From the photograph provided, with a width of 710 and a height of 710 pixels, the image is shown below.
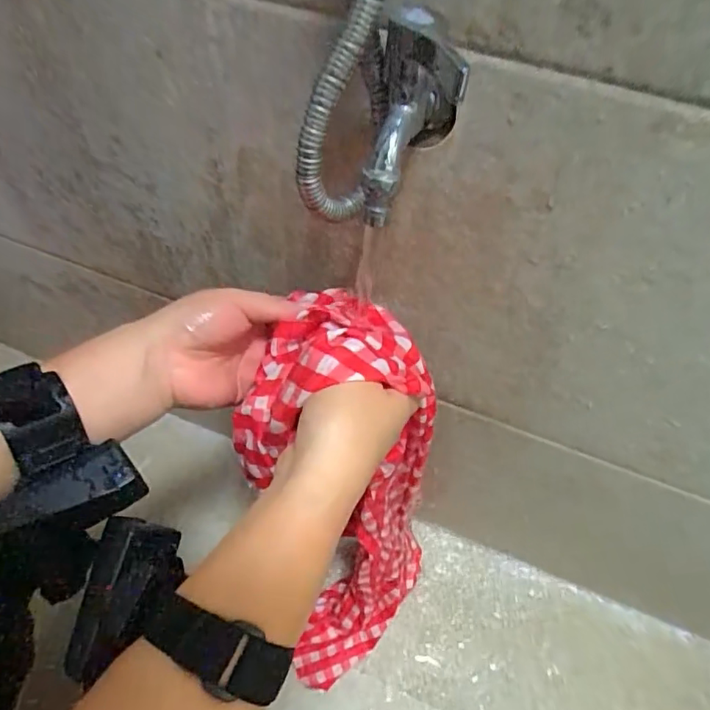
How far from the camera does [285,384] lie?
314 mm

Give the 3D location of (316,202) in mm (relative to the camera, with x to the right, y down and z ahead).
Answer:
(-21, -84, 301)

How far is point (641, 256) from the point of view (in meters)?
0.310

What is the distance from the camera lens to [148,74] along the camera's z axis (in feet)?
1.290

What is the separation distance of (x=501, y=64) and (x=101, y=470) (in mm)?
296

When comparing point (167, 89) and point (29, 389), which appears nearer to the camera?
point (29, 389)

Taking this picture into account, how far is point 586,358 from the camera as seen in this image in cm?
38.4

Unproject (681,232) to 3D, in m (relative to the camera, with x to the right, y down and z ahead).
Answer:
(0.180, -0.066, 0.290)

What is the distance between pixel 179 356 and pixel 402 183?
18.0 cm

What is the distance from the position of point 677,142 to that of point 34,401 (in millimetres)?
357

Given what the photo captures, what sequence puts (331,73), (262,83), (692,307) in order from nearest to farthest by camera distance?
(331,73)
(692,307)
(262,83)

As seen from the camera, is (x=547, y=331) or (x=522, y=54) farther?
(x=547, y=331)

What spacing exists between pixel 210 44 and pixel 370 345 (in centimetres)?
22.8

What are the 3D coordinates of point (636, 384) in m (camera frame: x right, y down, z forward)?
(0.207, 0.022, 0.380)

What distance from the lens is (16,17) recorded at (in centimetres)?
41.0

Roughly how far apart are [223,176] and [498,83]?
0.767 feet

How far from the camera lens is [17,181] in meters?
0.556

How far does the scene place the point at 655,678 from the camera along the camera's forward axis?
1.939 ft

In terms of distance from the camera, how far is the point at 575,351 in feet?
1.255

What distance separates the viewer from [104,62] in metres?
0.399

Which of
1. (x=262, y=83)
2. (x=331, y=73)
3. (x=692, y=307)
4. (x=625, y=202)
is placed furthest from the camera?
(x=262, y=83)

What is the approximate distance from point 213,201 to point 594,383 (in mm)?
343

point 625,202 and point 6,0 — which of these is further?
point 6,0
